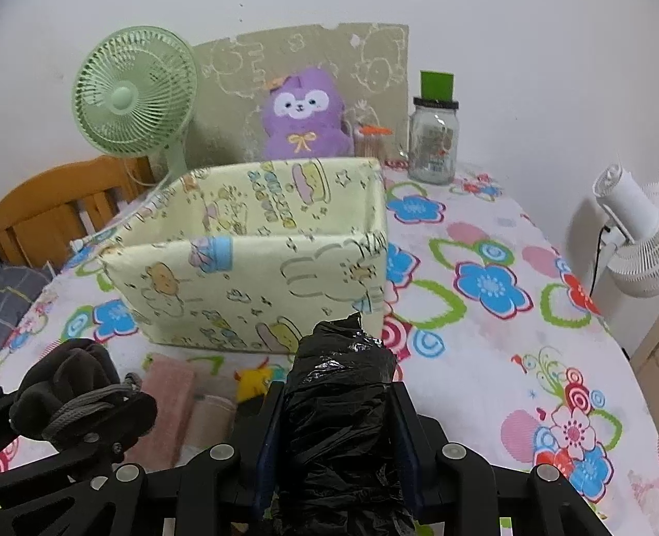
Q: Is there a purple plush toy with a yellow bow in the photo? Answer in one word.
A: Yes
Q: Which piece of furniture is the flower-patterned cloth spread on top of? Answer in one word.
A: Table
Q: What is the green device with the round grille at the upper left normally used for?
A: It is used to blow air to cool people or a room.
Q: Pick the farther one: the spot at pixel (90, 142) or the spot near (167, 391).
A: The spot at pixel (90, 142)
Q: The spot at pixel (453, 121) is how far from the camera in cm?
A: 42.3 cm
